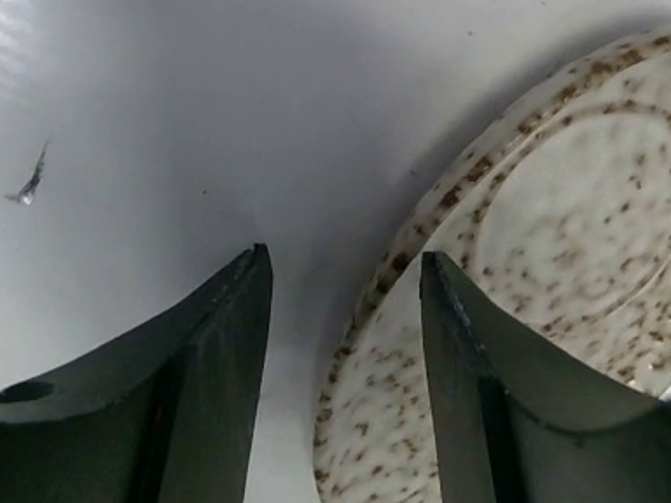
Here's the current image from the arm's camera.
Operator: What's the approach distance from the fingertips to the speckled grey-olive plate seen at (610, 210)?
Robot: 0.022 m
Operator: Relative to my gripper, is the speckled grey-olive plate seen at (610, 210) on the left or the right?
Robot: Right
